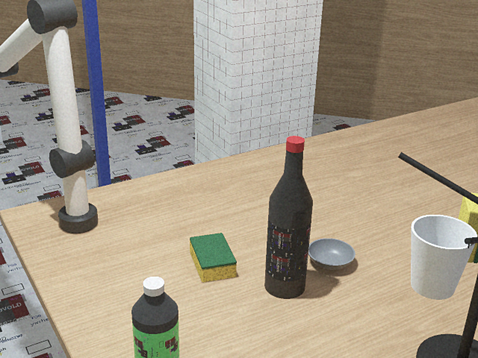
farther of the bottle at (155,322) and the sponge at (213,257) = sponge
farther of the bowl at (331,253) and the cup at (436,261) = bowl
farther of point (63,234) and point (467,335) = point (63,234)
farther of point (443,10) and point (163,289) = point (443,10)
